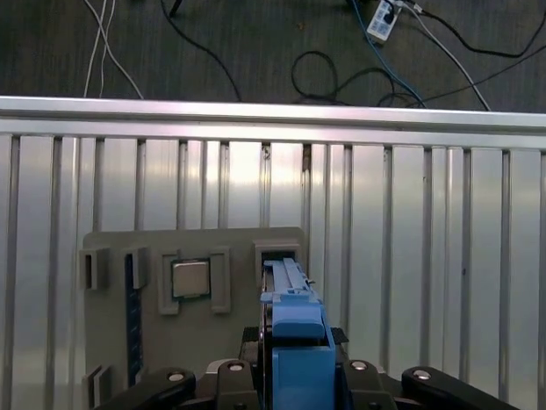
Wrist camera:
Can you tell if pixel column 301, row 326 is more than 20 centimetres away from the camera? no
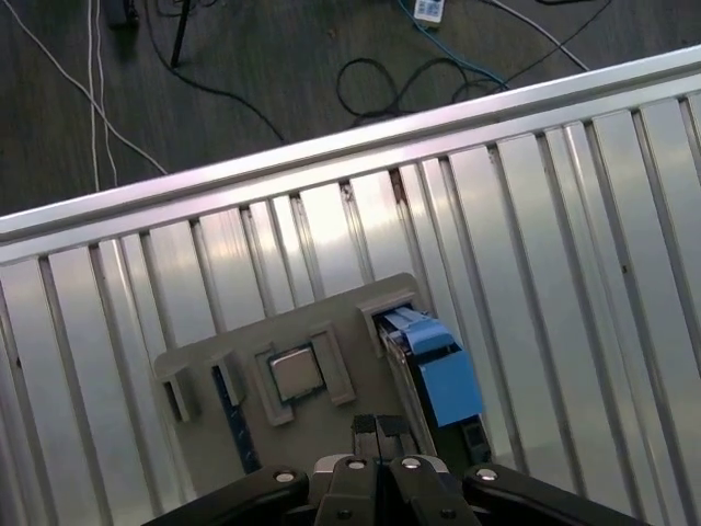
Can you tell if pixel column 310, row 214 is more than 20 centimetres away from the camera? yes
